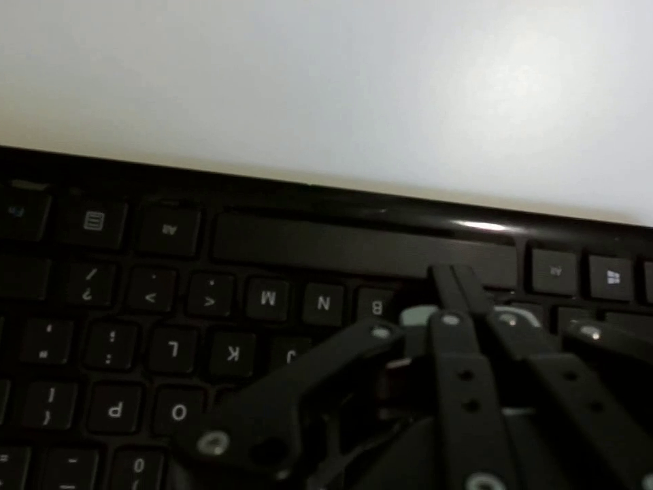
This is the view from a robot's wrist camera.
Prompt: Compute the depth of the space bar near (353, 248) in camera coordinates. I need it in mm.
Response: Roughly 177 mm.

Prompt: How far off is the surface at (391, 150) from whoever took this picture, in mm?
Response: Roughly 202 mm.

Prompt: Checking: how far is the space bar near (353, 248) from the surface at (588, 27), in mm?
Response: Roughly 155 mm.

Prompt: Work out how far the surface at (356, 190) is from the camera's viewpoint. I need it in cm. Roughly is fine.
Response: Roughly 19 cm.

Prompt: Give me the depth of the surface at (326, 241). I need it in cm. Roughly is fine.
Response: Roughly 18 cm.

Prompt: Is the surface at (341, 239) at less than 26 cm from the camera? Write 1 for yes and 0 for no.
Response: 1

